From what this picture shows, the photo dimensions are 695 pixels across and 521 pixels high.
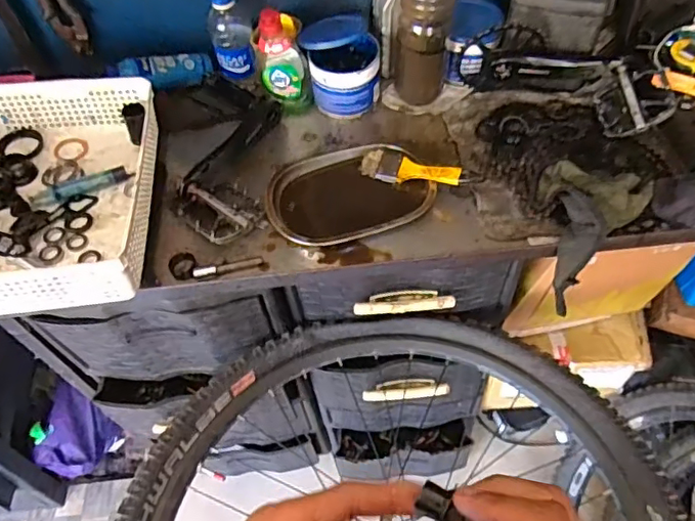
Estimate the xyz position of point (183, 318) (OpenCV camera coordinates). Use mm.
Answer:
(-219, 78, 787)

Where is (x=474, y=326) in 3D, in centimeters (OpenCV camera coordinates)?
(18.5, 9.5, 84.0)

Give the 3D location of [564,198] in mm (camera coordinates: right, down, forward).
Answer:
(272, -78, 717)

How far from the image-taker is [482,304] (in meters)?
0.87

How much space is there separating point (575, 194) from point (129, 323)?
1.992ft

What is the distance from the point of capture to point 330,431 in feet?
4.17

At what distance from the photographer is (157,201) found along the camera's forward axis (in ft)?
2.62

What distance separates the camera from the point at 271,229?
752 millimetres

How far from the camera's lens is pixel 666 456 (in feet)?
3.74

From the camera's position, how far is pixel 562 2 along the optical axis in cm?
76.3

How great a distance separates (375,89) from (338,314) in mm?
341

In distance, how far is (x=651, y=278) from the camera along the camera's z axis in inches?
37.26

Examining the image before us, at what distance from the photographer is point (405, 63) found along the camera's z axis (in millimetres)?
822

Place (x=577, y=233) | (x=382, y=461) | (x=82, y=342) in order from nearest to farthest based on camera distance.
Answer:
(x=577, y=233) < (x=82, y=342) < (x=382, y=461)

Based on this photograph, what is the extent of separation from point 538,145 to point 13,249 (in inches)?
26.92

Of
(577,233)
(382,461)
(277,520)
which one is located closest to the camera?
(277,520)

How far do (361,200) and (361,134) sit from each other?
33.6 centimetres

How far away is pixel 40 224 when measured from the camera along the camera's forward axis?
29.20 inches

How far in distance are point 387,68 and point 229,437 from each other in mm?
802

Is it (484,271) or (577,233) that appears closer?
(577,233)

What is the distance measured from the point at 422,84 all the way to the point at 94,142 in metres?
0.48

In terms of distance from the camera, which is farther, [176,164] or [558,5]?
[176,164]

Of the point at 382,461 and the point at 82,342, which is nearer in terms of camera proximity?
the point at 82,342
